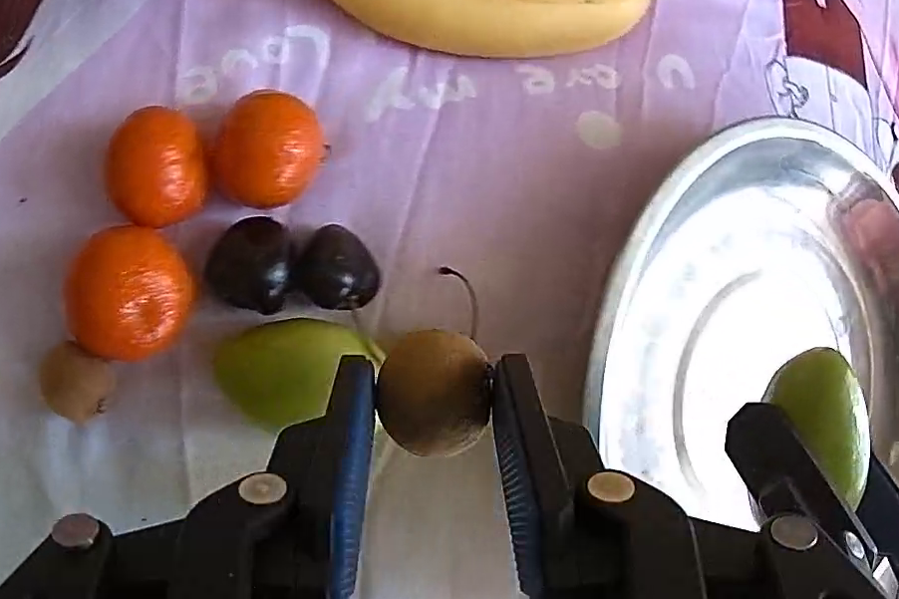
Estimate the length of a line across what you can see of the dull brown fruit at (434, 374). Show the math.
Physical span ~ 2.6 cm
Opposite edges: (432, 456), (436, 329)
Span in pixels = sqrt((436 - 432)**2 + (456 - 329)**2) = 127 px
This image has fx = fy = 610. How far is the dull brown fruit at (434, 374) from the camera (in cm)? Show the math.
Distance from the camera = focal length * physical span / span in pixels = 610 * 2.6 / 127 = 12.5 cm
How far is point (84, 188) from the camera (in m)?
0.183
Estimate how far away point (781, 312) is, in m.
0.247
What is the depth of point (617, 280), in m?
0.189
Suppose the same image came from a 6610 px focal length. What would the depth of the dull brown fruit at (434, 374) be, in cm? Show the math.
Distance from the camera = focal length * physical span / span in pixels = 6610 * 2.6 / 127 = 135.3 cm
